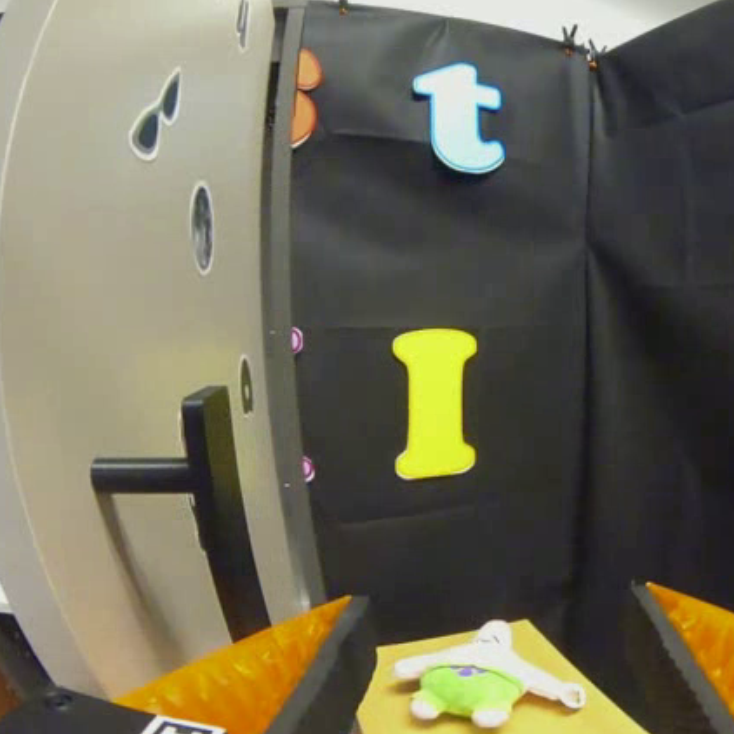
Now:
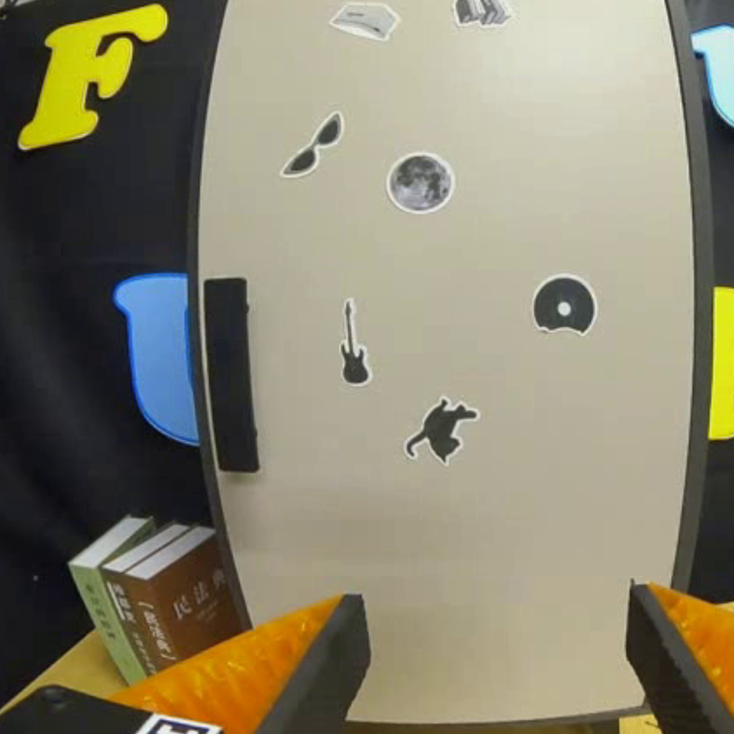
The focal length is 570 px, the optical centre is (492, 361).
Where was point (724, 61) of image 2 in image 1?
[451, 101]
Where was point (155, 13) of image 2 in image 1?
out of view
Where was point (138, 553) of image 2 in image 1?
out of view
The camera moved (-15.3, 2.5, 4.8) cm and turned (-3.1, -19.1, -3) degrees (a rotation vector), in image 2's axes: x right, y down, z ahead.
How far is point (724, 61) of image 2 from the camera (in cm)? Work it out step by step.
Same point in image 1: (451, 101)
Lens distortion: too large to triangulate
Depth by eye ≈ 83.4 cm
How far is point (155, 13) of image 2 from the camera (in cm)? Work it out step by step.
Same point in image 1: out of view, so can't triangulate
Depth by eye ≈ 58.9 cm
